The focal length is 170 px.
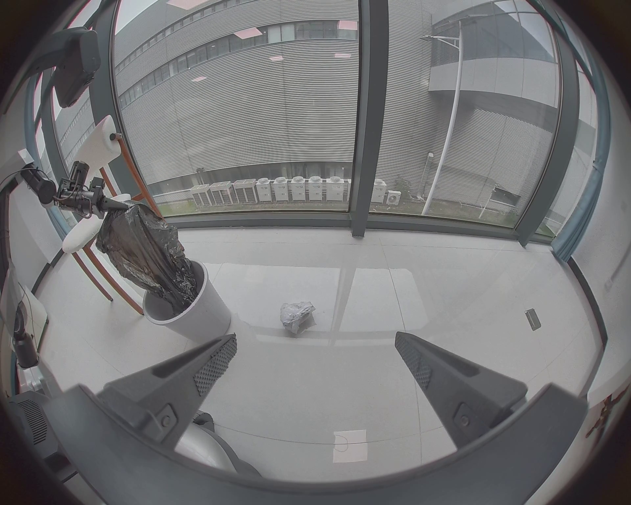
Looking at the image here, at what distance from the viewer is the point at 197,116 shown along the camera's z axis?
2.008 feet

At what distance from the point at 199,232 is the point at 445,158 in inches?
58.92

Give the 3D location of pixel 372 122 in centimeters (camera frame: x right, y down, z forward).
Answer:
(21.3, -48.1, 51.8)

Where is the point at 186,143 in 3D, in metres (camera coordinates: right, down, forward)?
(-0.714, -0.605, 0.706)

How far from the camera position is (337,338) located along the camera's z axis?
530mm

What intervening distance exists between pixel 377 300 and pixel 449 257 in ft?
1.716

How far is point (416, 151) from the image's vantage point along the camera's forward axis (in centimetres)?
69.8

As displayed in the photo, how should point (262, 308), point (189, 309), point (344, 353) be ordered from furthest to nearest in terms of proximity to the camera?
point (262, 308)
point (344, 353)
point (189, 309)

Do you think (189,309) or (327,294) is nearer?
(189,309)

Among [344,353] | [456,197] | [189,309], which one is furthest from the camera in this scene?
[456,197]

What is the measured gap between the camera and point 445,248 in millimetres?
817

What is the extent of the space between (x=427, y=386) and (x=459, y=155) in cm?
110.4

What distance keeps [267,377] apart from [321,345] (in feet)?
0.656

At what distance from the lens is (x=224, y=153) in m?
0.762

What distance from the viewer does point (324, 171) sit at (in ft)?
2.699

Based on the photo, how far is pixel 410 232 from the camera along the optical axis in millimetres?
911

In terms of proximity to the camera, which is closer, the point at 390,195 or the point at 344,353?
the point at 344,353

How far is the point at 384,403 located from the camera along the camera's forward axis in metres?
0.373

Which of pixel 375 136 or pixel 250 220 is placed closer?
pixel 375 136

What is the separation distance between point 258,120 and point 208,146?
31.9 cm

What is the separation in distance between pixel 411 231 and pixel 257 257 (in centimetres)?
86.6

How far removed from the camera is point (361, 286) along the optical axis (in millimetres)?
672

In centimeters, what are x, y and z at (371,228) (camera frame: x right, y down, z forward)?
(32.5, -14.1, 93.8)
